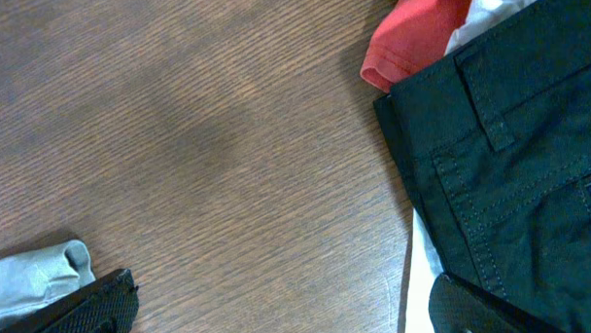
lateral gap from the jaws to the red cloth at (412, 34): right 7.3cm
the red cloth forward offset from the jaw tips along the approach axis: 12.4cm
